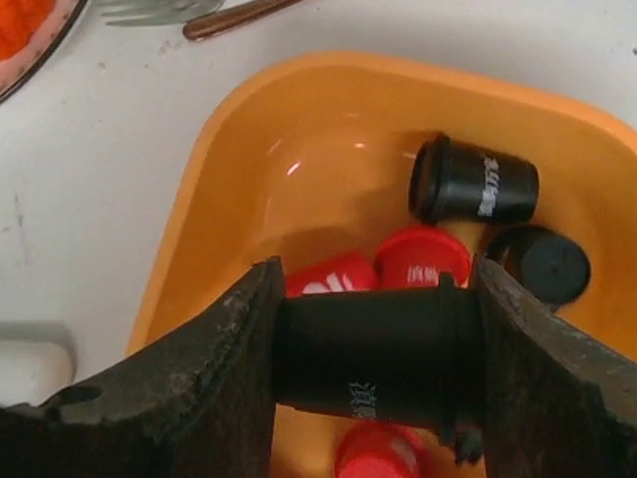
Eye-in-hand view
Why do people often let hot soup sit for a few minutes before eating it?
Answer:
They let it cool so it doesn't burn their mouth.
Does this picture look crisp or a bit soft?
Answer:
A bit soft and blurry.
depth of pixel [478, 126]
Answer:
~8.7 inches.
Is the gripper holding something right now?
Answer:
Yes, a black item.
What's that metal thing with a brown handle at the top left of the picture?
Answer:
It looks like a fork.
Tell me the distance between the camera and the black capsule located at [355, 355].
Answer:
~5.2 inches.
